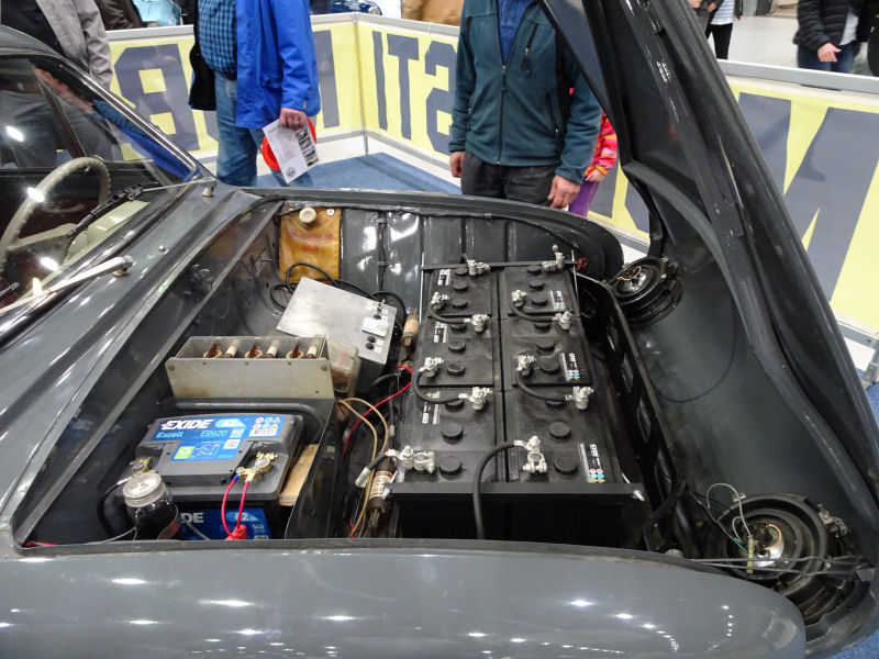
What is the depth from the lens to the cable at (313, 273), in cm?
173.0
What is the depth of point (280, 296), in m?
1.677
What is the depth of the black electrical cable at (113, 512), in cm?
92.0
